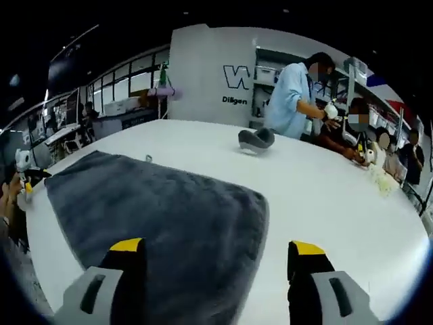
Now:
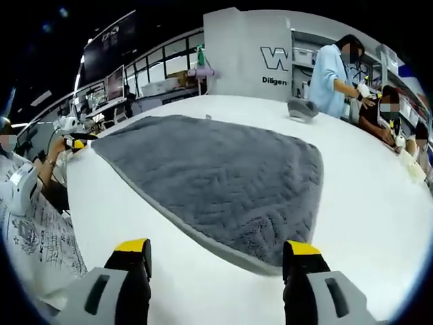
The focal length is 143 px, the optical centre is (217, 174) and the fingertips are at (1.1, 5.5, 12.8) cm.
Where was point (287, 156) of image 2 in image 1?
[221, 222]
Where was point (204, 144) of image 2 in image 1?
[135, 201]
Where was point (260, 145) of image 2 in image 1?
[193, 204]
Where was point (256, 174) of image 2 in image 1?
[179, 253]
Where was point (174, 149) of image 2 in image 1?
[107, 207]
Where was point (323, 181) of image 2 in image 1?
[264, 244]
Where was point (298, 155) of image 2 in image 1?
[235, 217]
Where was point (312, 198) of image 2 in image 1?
[241, 280]
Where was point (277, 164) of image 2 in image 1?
[207, 234]
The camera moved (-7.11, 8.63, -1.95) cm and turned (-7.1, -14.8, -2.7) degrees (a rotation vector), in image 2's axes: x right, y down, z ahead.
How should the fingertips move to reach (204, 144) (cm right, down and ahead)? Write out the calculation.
Match in image 1: (135, 201)
Lens distortion: too large to triangulate
Depth ≈ 30.4 cm
Right of the camera = (x − centre x) × depth ÷ focal length = (204 − 217) × 30.4 ÷ 143 = -2.8 cm
Down from the camera = (y − centre y) × depth ÷ focal length = (144 − 174) × 30.4 ÷ 143 = -6.4 cm
From the fingertips = (right, down, depth) − fingertips = (-2.8, -6.4, 30.4) − (1.1, 5.5, 12.8) = (-3.9, -11.9, 17.6) cm
Would the fingertips close on that exact spot? no
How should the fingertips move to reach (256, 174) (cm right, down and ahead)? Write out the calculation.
Match in image 1: (179, 253)
Lens distortion: too large to triangulate
Depth ≈ 21.4 cm
Right of the camera ≈ 6.0 cm
Down from the camera ≈ 0.0 cm
From the fingertips = (right, down, depth) − fingertips = (6.0, 0.0, 21.4) − (1.1, 5.5, 12.8) = (4.9, -5.5, 8.6) cm
Would the fingertips close on that exact spot? no
